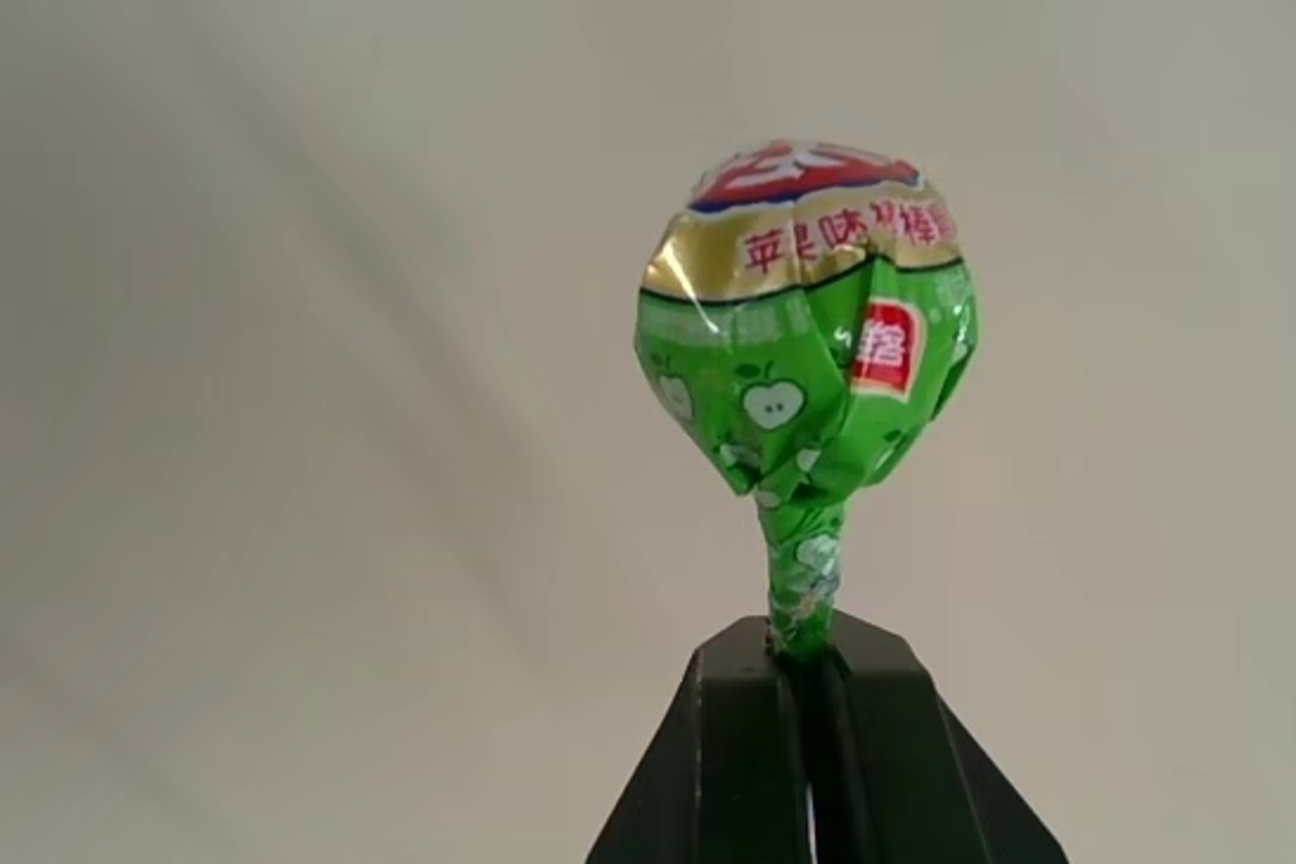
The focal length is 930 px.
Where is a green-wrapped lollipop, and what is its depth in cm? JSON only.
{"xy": [806, 320], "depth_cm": 7.6}
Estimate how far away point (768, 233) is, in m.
0.08
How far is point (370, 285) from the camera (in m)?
0.19
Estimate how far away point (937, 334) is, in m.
0.08
